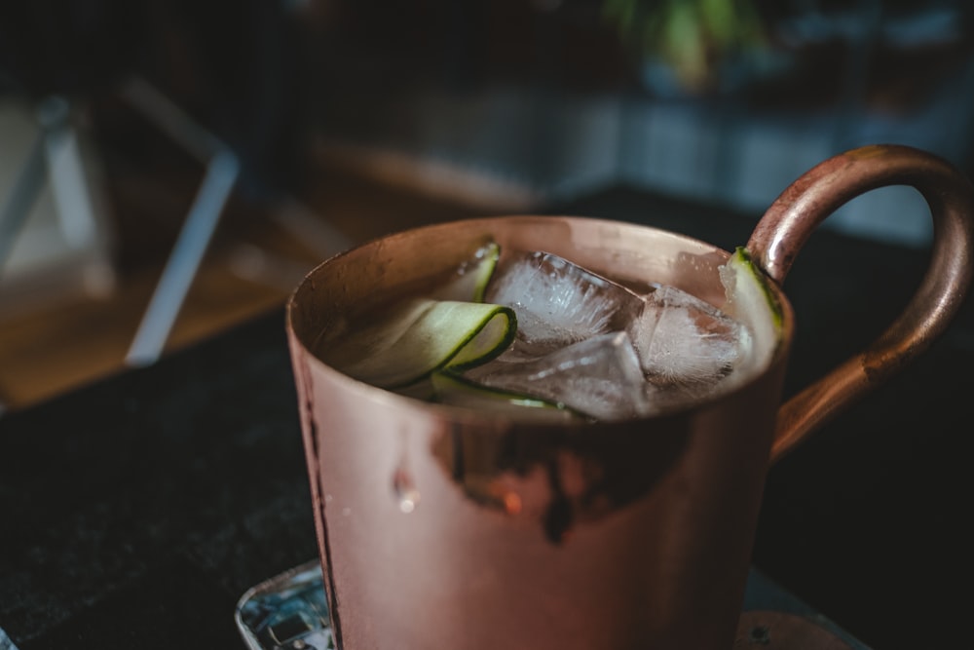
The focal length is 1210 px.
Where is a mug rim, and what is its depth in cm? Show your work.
Position in the image: (499, 416)
Edges: (288, 323), (791, 330)
Span in the image = sqrt((791 - 288)^2 + (330 - 323)^2) = 503 px
Physical span: about 7.8 cm
Depth = focal length * physical span / span in the image = 1210 * 7.8 / 503 = 18.8 cm
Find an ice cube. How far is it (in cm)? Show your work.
Position in the image: (579, 378)
Edges: (468, 372), (645, 382)
Span in the image = sqrt((645 - 468)^2 + (382 - 372)^2) = 177 px
Physical span: about 3.1 cm
Depth = focal length * physical span / span in the image = 1210 * 3.1 / 177 = 21.2 cm
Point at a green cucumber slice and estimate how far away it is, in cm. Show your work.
Position in the image: (424, 341)
Edges: (328, 363), (515, 320)
Span in the image = sqrt((515 - 328)^2 + (363 - 320)^2) = 192 px
Physical span: about 3.5 cm
Depth = focal length * physical span / span in the image = 1210 * 3.5 / 192 = 22.1 cm
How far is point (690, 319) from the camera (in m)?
0.225
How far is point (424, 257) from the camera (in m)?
0.239
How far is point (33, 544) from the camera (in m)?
0.282
